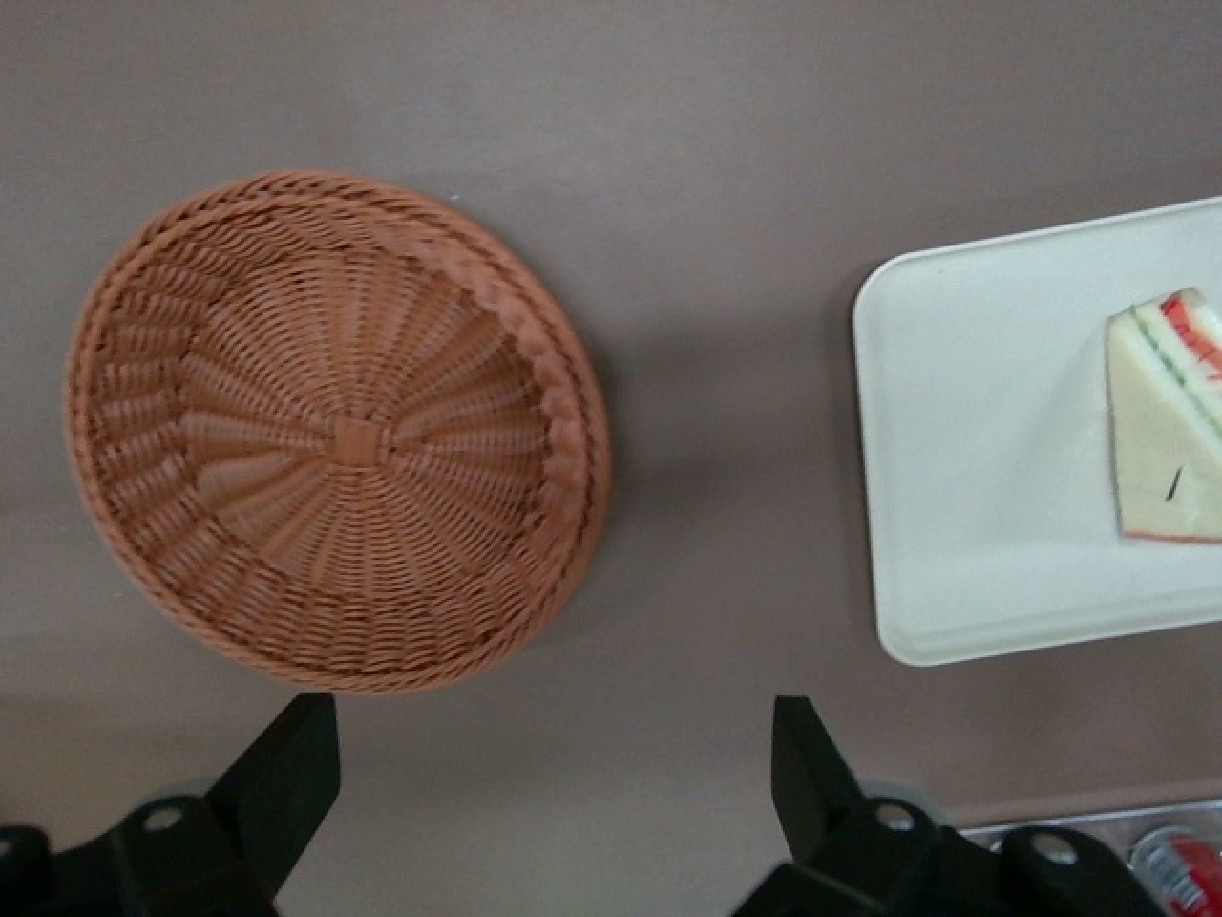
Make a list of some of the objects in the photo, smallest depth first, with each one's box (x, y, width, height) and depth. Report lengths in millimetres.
1. brown wicker basket: [67, 172, 542, 521]; 437 mm
2. white rectangular tray: [853, 199, 369, 466]; 464 mm

